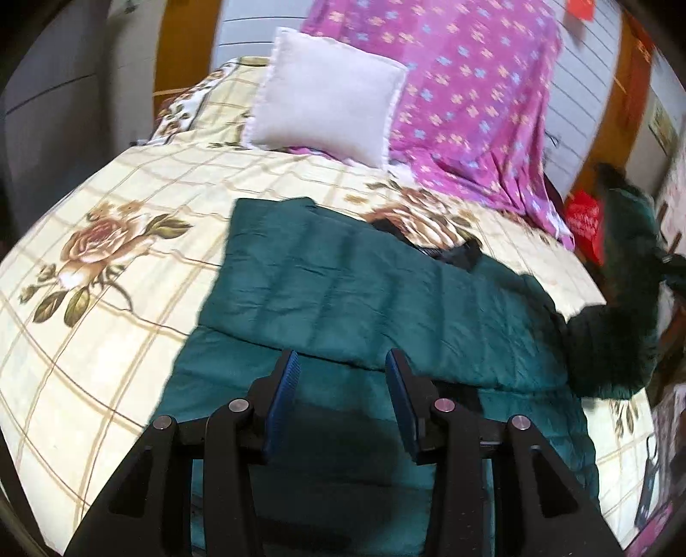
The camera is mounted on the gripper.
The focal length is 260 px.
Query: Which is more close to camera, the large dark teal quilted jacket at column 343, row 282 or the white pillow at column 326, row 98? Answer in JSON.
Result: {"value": "large dark teal quilted jacket"}
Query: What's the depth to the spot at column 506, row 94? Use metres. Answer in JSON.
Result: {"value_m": 0.597}
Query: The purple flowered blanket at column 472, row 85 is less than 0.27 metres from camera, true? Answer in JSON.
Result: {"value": false}
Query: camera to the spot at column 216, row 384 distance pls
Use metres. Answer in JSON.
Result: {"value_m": 0.160}
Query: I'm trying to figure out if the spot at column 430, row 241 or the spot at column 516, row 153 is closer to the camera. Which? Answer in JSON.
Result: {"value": "spot at column 430, row 241"}
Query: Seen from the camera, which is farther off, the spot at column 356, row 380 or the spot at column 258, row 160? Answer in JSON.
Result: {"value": "spot at column 258, row 160"}
